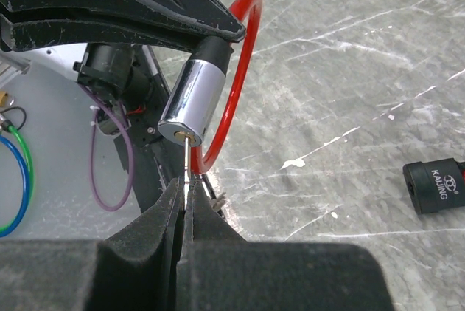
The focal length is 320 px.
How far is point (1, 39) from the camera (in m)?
0.165
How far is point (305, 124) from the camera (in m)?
0.445
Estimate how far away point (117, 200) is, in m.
0.542
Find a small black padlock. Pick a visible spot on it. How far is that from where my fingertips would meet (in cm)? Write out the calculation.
Where the fingertips would meet: at (187, 185), depth ≈ 14.9 cm
Small black padlock: at (440, 193), depth ≈ 33.9 cm
Forward = object depth - fingertip depth = 33.9 - 14.9 = 19.0 cm
Right of the fingertips ≈ 26.4 cm
Down from the fingertips ≈ 3.2 cm
Distance = √(forward² + right² + down²) = √(19.0² + 26.4² + 3.2²) = 32.7 cm
